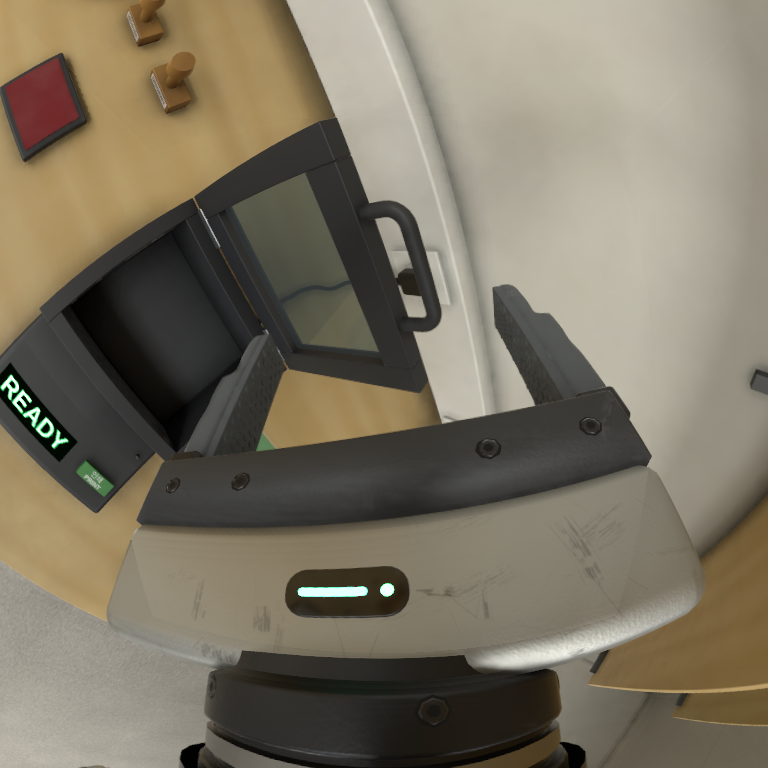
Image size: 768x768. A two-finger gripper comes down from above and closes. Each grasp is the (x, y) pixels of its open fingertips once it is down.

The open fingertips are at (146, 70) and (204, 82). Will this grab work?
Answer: Yes

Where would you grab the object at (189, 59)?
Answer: [[156, 70], [195, 82]]

